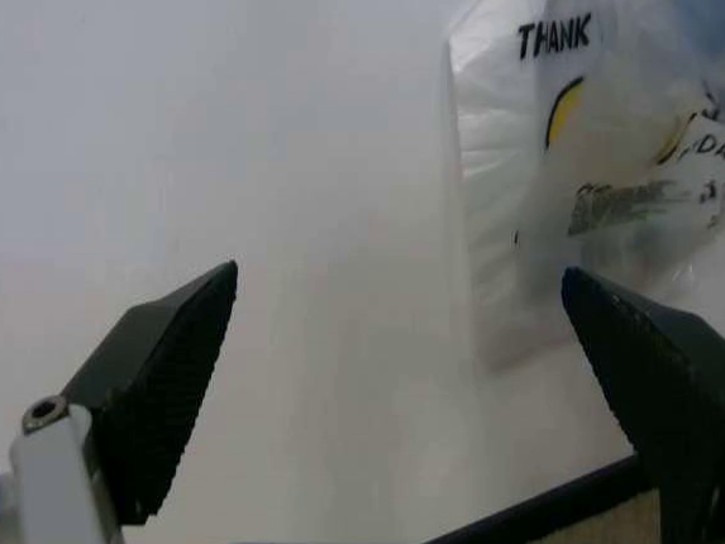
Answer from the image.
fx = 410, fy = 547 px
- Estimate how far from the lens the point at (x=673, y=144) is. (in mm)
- approximately 476 millimeters
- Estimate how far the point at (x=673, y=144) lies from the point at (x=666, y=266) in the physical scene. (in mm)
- approximately 111 millimeters
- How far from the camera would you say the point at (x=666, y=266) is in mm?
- approximately 505 millimeters
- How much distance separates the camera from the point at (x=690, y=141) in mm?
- approximately 486 millimeters
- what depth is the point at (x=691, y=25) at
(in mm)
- approximately 451 millimeters
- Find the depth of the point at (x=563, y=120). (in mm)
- approximately 437 millimeters
